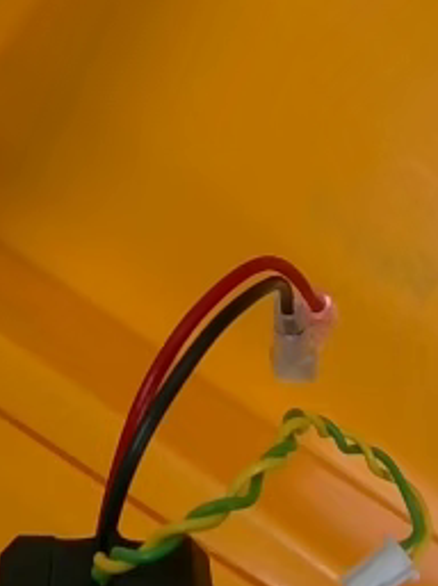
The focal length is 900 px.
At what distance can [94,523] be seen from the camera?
0.228m

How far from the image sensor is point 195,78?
27.1cm

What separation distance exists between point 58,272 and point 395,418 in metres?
0.114

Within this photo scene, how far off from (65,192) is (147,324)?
0.048 metres

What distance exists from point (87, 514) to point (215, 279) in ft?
0.283

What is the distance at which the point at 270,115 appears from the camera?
0.275 meters

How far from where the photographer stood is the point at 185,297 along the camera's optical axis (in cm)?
28.5

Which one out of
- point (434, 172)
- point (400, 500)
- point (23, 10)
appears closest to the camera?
point (23, 10)

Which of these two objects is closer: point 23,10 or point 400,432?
point 23,10

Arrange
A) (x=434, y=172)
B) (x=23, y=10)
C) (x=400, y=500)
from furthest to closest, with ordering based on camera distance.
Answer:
1. (x=400, y=500)
2. (x=434, y=172)
3. (x=23, y=10)

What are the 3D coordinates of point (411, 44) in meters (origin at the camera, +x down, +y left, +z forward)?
(-0.076, -0.059, 0.275)

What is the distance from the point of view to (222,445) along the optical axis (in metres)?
0.253

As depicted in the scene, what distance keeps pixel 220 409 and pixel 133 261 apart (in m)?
0.051

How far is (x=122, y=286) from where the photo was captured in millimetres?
282

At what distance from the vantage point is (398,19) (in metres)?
0.273

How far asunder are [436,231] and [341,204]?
31 millimetres

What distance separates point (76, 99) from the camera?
0.269 m

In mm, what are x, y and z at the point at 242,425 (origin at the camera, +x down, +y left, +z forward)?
(38, -6, 279)

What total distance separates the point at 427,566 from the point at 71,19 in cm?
19.0

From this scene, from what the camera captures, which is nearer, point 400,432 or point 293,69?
point 293,69

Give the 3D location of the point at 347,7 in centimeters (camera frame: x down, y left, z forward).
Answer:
(-8.7, -4.0, 27.1)

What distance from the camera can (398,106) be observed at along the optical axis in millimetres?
278

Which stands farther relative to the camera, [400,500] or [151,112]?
[400,500]
